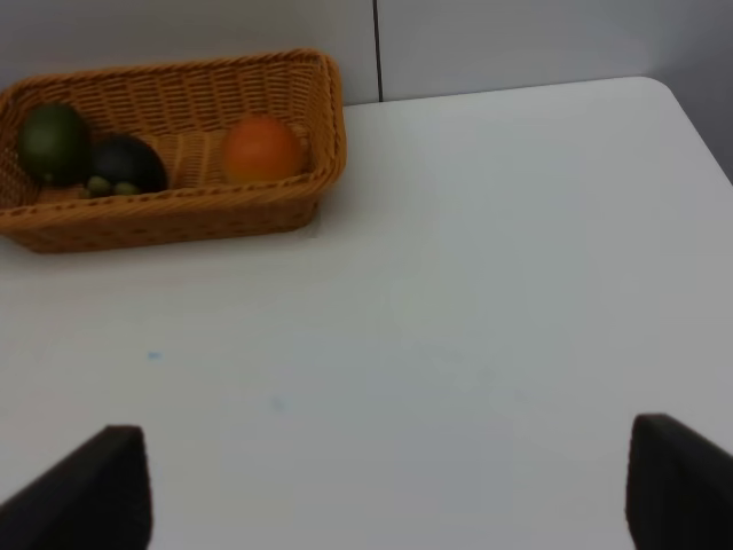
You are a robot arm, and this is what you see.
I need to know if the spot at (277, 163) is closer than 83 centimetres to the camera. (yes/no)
yes
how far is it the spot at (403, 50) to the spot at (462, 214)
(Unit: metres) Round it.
Somewhere around 0.18 metres.
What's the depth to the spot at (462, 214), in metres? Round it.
Maybe 0.56 metres.
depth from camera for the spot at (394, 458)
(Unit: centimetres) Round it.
Estimated at 41 centimetres.
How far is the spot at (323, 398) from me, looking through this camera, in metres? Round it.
It's about 0.44 metres away.
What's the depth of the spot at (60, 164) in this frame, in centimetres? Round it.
Close to 57 centimetres.
